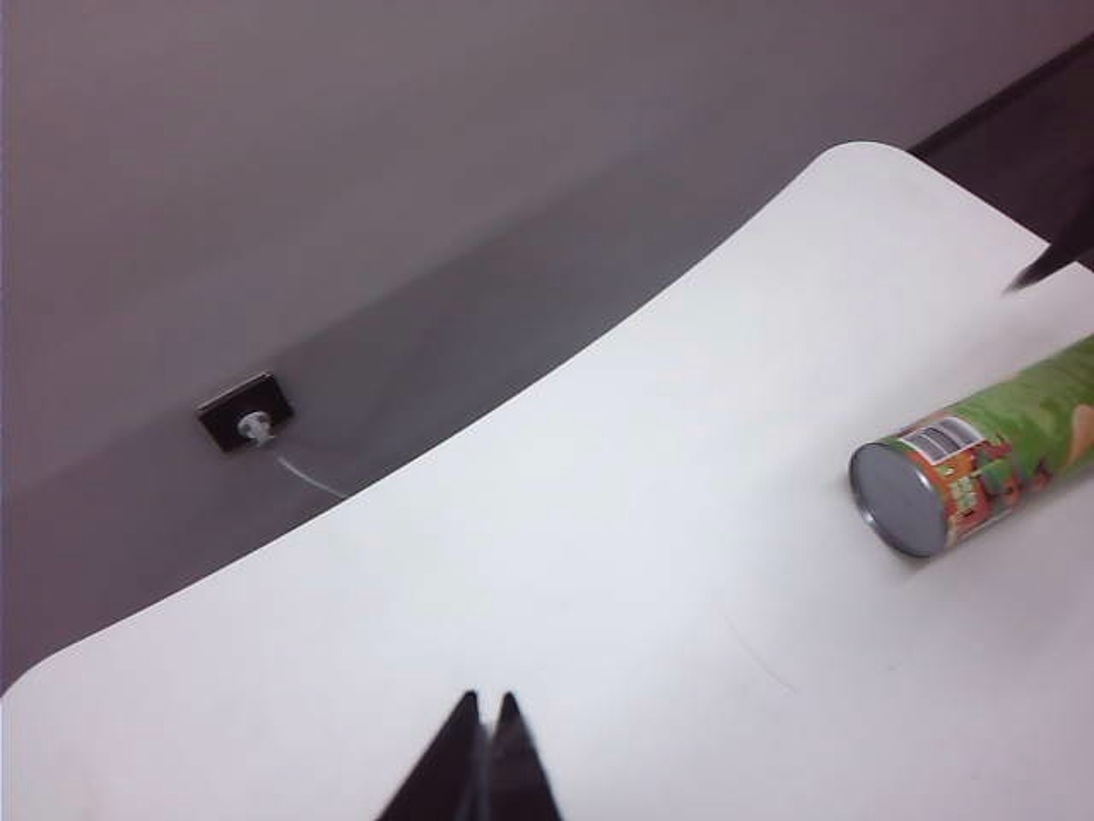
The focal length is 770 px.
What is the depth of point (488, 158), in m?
0.838
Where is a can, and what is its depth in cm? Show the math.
Pixel: (932, 483)
Edge pixels: (964, 398), (1016, 506)
Apparent size = sqrt((1016 - 964)^2 + (506 - 398)^2) = 120 px
Real size: about 6.2 cm
Depth = focal length * real size / apparent size = 770 * 6.2 / 120 = 39.8 cm
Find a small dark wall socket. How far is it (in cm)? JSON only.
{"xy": [260, 394], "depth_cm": 84.6}
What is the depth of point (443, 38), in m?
0.708
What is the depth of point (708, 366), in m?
0.510
